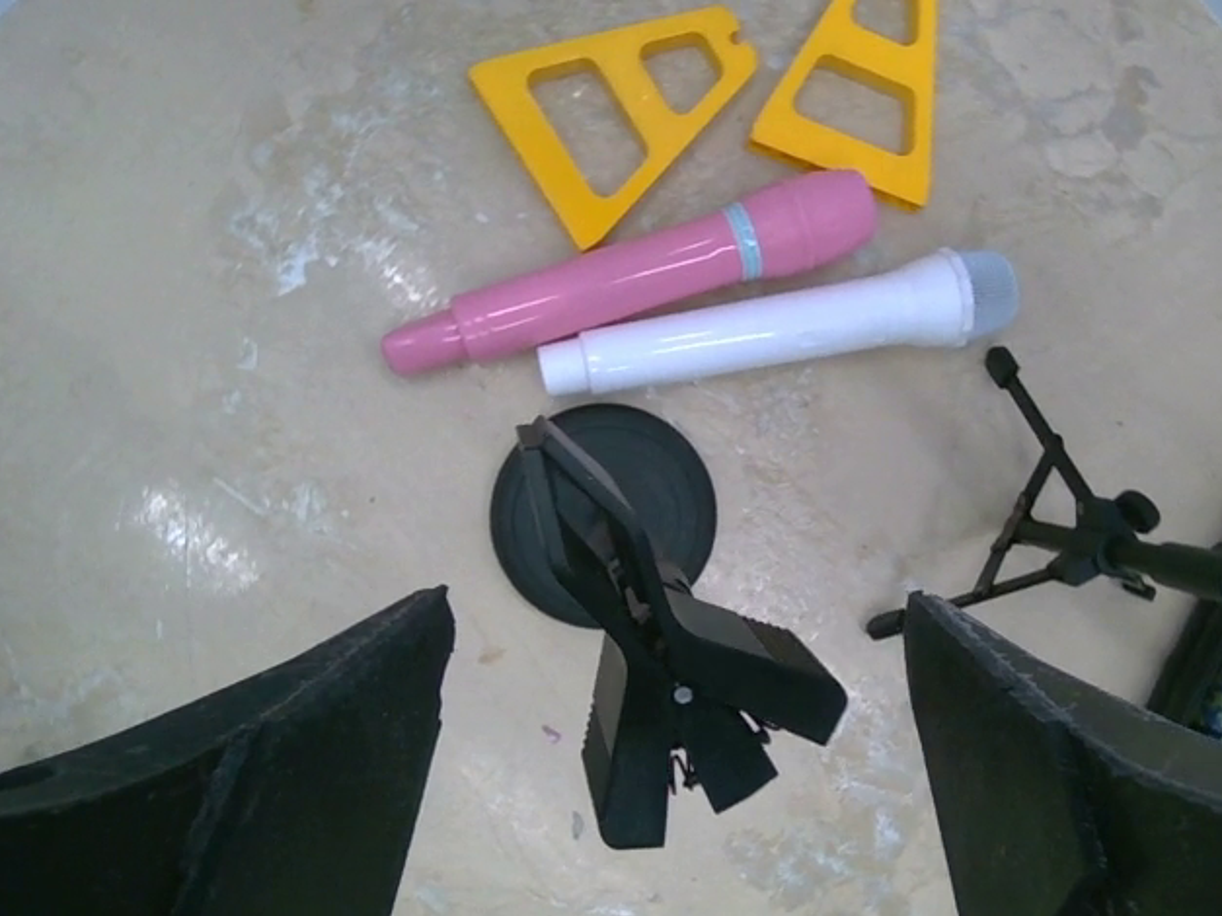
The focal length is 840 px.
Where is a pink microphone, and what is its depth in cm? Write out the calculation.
Pixel: (803, 223)
Opposite edges: (387, 361), (872, 200)
Size in the image = sqrt((872 - 387)^2 + (361 - 200)^2) = 511 px
Actual size: about 23.4 cm
Depth = focal length * actual size / size in the image = 840 * 23.4 / 511 = 38.5 cm
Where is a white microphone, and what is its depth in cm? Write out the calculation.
Pixel: (936, 303)
Opposite edges: (549, 390), (1016, 282)
Size in the image = sqrt((1016 - 549)^2 + (390 - 282)^2) = 479 px
Actual size: about 22.9 cm
Depth = focal length * actual size / size in the image = 840 * 22.9 / 479 = 40.2 cm
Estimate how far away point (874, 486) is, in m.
0.443
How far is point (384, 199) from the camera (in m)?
0.388
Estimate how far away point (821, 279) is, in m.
0.430
